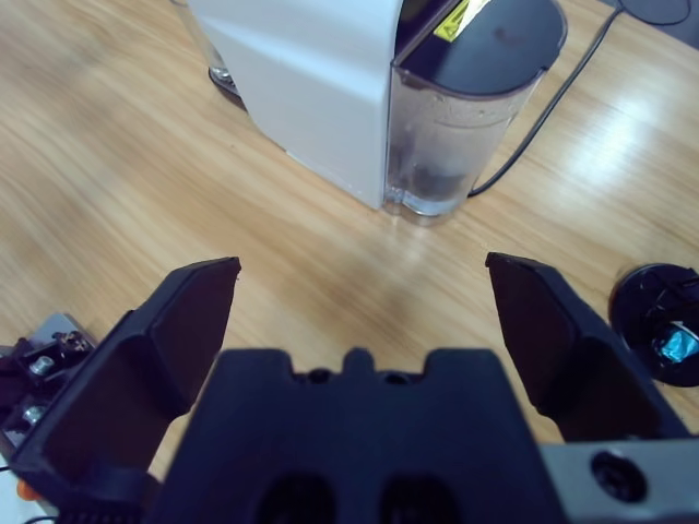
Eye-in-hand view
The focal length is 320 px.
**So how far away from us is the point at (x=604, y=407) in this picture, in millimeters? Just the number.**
72

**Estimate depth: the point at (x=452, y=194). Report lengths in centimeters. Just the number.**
27

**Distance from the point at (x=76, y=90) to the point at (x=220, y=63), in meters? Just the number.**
0.21

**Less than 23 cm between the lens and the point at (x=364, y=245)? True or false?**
false

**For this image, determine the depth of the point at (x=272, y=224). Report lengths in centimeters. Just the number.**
34

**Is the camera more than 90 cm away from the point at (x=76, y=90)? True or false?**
false

